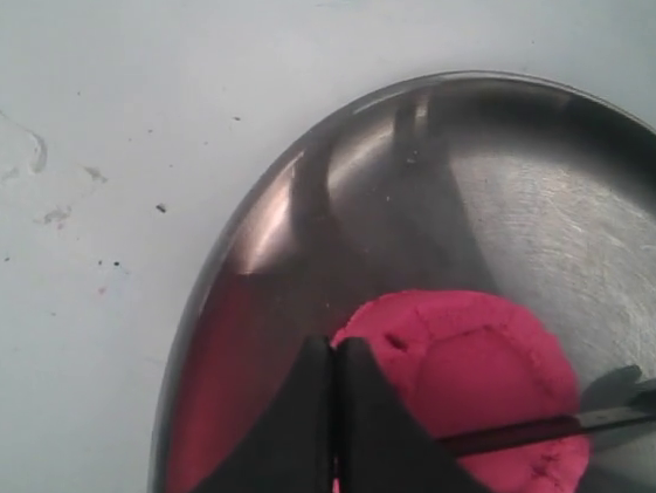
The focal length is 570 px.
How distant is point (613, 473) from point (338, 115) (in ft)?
0.488

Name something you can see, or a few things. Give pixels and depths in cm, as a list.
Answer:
- slim blade (540, 426): 14.4 cm

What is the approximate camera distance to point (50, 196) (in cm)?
15.6

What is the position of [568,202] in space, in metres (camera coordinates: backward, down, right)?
(-0.224, -0.017, 0.093)

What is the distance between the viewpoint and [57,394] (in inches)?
5.61

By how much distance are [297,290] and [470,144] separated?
91 mm

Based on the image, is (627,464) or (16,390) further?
(627,464)

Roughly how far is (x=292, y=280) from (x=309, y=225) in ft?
0.059

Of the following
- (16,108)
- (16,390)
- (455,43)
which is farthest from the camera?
(455,43)

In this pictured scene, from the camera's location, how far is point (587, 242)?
0.726ft

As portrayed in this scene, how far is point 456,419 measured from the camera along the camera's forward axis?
14.0 cm

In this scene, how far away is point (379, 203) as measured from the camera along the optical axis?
190 mm

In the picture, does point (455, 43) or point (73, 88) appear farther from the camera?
point (455, 43)

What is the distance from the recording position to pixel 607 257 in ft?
0.731

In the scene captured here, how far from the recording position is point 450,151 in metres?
0.208

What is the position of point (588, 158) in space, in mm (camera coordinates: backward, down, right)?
(-231, -35, 104)

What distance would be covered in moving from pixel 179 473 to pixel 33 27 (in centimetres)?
13.3

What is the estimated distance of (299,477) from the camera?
2.80 inches
